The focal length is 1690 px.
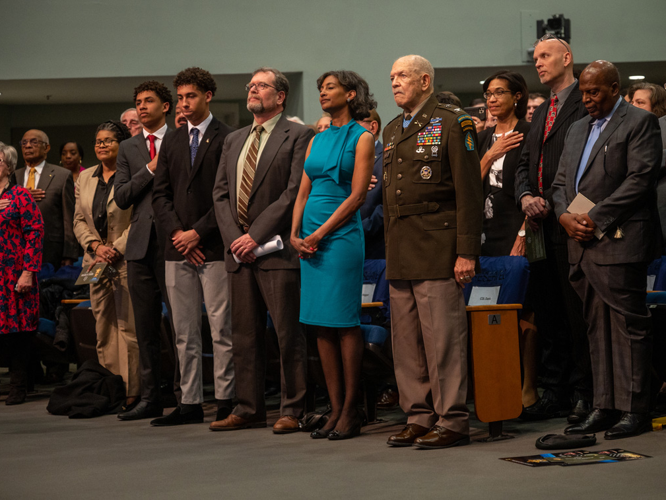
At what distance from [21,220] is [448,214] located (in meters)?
4.56

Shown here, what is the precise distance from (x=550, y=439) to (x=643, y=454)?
0.46m

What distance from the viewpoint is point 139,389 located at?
9.81 meters

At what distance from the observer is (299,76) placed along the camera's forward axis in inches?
712

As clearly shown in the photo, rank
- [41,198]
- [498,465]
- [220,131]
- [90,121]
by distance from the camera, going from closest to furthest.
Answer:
[498,465], [220,131], [41,198], [90,121]

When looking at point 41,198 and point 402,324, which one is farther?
point 41,198

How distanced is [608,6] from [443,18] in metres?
1.73

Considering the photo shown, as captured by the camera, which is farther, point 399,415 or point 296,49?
point 296,49

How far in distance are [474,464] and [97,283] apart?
13.8 feet

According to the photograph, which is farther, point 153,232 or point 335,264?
point 153,232

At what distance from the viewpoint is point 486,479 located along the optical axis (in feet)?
19.2

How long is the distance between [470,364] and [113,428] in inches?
84.3

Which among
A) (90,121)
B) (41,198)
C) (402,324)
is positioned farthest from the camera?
(90,121)

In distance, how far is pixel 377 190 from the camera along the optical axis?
956 centimetres

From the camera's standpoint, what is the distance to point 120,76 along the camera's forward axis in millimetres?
18082

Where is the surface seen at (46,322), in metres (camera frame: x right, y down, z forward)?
(-2.00, 0.51, 11.85)

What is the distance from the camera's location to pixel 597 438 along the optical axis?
716 centimetres

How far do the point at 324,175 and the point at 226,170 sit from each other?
886 mm

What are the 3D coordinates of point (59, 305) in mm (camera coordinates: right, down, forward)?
(-1995, 404, 12345)

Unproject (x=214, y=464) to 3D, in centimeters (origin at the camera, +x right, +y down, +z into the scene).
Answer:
(-47, 84, 668)

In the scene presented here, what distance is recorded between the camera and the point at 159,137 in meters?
9.51

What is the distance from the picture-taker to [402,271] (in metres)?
7.27

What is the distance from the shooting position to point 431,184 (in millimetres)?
7153
